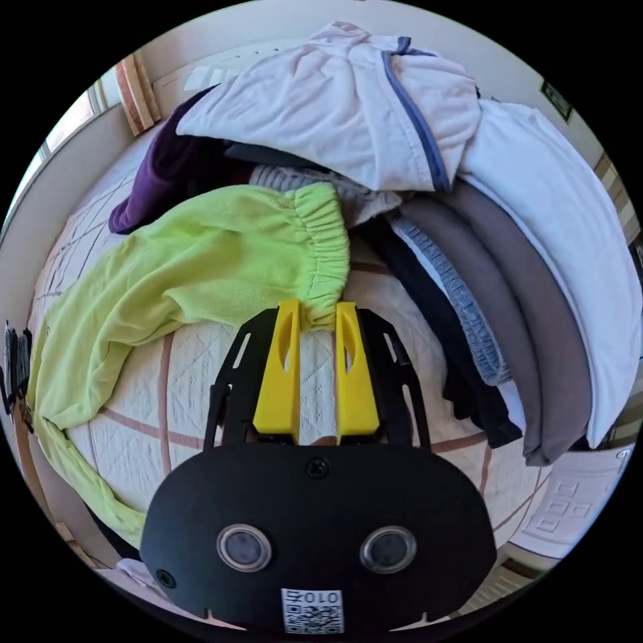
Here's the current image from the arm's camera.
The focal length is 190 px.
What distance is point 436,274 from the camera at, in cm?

16.0

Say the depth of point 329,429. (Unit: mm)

167

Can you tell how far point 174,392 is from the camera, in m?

0.160

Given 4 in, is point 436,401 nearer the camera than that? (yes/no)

no

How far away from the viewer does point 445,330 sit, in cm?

17.9

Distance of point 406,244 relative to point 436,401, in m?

0.180

